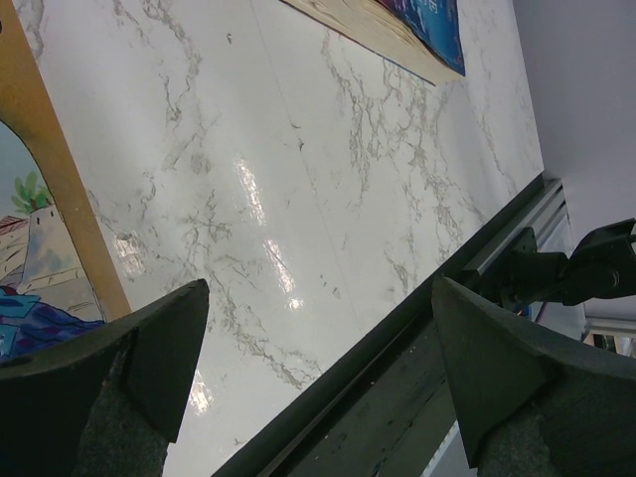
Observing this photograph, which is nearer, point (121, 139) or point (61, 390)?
point (61, 390)

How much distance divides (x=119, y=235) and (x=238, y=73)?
0.127 metres

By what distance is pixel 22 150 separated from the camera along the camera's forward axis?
16.2 centimetres

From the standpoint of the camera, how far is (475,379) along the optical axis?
106 millimetres

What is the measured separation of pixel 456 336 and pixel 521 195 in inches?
21.70

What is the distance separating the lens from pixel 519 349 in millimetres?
82

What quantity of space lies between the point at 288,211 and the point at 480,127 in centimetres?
33.3

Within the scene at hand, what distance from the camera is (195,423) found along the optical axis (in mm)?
219

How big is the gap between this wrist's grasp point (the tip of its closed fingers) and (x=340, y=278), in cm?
15.6

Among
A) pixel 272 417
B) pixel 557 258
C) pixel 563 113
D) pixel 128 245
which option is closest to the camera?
pixel 128 245

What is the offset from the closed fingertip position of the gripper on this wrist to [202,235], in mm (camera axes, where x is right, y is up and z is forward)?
(-69, 22, 77)

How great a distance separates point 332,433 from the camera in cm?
28.7

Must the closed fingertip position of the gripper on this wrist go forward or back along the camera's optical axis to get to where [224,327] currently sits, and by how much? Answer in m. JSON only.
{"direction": "forward", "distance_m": 0.084}

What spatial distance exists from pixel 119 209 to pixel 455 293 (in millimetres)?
166

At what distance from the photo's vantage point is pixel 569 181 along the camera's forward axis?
0.696 m

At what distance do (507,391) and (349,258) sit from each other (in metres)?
0.225

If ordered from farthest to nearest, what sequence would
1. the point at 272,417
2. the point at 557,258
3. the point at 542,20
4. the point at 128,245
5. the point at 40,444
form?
the point at 542,20 → the point at 557,258 → the point at 272,417 → the point at 128,245 → the point at 40,444

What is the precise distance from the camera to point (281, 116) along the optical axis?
0.271m

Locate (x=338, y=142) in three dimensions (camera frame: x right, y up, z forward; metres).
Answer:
(0.012, 0.077, 0.309)

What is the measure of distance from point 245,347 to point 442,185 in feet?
0.912

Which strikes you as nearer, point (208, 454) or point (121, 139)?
point (121, 139)

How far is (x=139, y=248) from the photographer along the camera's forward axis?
0.664 ft

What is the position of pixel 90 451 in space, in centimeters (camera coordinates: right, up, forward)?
(-4.6, -4.2, 7.6)

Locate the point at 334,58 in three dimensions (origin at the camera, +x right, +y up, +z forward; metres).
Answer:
(0.009, 0.146, 0.311)

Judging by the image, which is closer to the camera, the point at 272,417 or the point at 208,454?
the point at 208,454

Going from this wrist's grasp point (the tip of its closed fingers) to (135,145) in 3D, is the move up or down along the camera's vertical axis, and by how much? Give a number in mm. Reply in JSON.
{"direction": "up", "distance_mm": 68}

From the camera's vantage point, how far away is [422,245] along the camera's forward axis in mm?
386
